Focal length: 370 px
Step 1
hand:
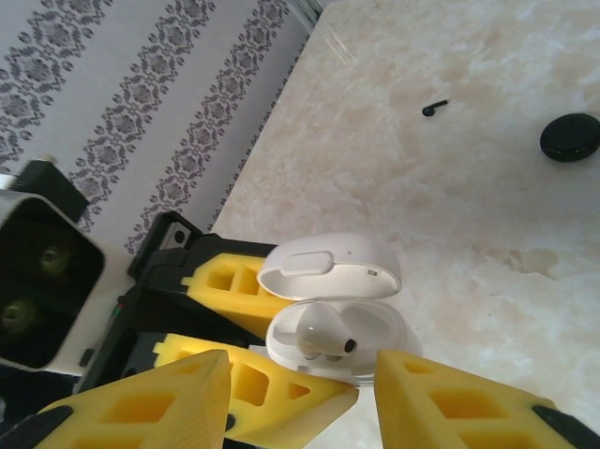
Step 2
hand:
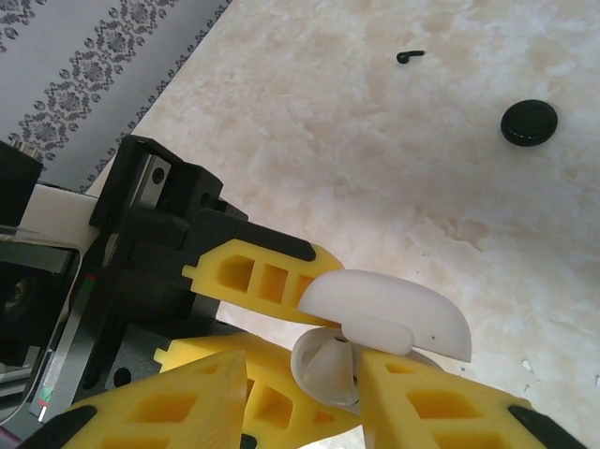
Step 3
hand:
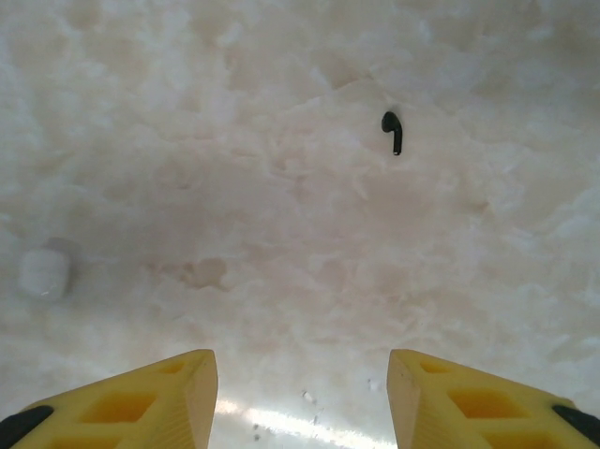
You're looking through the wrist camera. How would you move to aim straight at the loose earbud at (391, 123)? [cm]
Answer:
6.9 cm right and 2.4 cm up
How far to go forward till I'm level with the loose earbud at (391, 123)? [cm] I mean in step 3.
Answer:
approximately 21.4 cm
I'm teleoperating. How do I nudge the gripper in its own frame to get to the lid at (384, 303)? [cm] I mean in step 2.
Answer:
2.0 cm right, 1.8 cm up and 0.3 cm forward
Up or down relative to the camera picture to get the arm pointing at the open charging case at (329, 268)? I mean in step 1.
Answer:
up
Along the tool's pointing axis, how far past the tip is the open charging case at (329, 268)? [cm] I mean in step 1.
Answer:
approximately 1.6 cm
